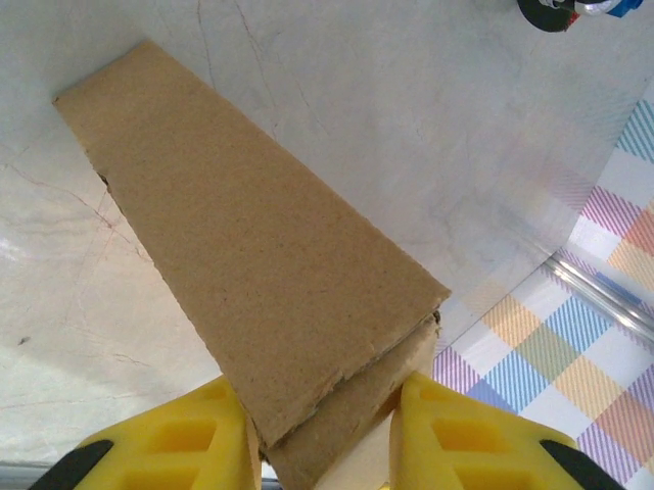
Input: How far back from the lens is pixel <265, 156> (inches)? A rough figure will do.
Output: 4
Input: How do pixel <237, 440> and pixel <588, 201> compare, which is closer to the camera?
Output: pixel <237, 440>
Input: Identify whichever of pixel <441, 120> and pixel <327, 142> lies farther from the camera.
Output: pixel <441, 120>
Input: How far are pixel <237, 440> and pixel <551, 249> from each other (inches)? A rough figure will do.
Output: 34
Input: From the camera, how far is pixel <551, 249> (inches)? A rough figure will do.
Output: 31
